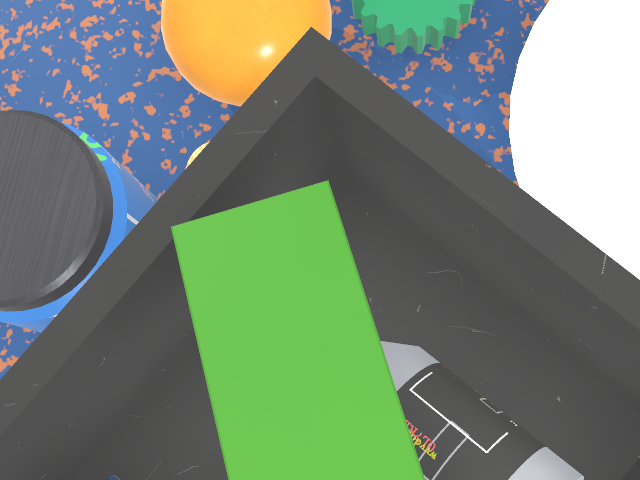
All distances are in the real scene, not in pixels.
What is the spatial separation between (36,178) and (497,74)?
0.704 feet

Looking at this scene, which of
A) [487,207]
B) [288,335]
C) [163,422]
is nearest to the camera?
[288,335]

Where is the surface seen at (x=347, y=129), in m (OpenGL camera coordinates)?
(0.010, 0.040, -0.346)

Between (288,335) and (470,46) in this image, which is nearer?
(288,335)

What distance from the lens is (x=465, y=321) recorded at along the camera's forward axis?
16.16 inches

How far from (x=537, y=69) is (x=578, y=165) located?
0.045 metres

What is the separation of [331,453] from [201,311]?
5.6 cm

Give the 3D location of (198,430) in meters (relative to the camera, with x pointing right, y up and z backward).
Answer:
(-0.052, -0.082, -0.411)

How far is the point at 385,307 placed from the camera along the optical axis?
0.415 m

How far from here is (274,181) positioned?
1.173 feet

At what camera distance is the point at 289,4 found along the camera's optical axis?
382mm

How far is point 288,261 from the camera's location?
0.280m

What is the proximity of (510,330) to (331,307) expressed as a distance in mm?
158

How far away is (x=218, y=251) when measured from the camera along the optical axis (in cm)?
28.4

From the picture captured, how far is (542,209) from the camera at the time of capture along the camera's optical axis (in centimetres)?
29.9

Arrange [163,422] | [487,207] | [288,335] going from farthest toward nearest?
[163,422]
[487,207]
[288,335]

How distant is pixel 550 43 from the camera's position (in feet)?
1.365

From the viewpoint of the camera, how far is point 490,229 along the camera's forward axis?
1.043 ft

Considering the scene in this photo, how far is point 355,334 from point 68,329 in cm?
9.7

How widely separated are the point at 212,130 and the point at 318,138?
8.9 centimetres

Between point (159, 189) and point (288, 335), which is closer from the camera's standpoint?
point (288, 335)

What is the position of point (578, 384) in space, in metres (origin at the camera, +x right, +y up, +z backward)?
(0.109, -0.061, -0.401)

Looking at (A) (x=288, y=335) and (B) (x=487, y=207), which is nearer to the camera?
(A) (x=288, y=335)
